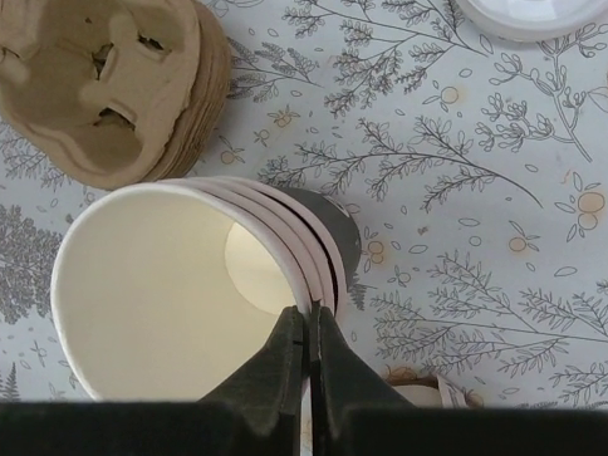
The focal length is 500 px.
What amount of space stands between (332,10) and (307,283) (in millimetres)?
195

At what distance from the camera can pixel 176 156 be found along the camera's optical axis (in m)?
0.244

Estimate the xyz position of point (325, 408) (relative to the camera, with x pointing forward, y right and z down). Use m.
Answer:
(0.075, 0.003, 0.028)

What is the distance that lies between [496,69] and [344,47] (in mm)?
83

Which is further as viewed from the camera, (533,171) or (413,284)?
(413,284)

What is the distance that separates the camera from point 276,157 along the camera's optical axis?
0.299 meters

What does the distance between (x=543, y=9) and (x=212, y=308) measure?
206 millimetres

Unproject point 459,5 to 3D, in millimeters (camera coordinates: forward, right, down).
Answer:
(247, 77, -110)

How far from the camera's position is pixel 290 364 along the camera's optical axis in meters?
0.095

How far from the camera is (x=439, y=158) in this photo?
0.275 meters

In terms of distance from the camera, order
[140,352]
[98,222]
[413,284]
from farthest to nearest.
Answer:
1. [413,284]
2. [140,352]
3. [98,222]

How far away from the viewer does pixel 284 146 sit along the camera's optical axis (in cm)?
29.7

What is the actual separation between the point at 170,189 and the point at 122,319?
0.191ft

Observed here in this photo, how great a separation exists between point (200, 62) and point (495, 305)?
20.2 cm

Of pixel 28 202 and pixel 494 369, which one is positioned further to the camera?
pixel 28 202

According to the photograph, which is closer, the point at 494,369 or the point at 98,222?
the point at 98,222

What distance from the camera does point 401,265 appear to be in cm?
28.7

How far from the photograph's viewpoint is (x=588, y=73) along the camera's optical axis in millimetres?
250

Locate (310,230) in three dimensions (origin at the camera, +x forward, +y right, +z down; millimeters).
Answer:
(161, 2, 1)

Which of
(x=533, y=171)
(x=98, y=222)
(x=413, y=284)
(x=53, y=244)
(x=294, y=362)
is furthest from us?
(x=53, y=244)

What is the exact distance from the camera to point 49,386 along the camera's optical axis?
370 millimetres

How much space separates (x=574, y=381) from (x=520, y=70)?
17.3cm

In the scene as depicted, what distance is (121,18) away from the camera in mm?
276
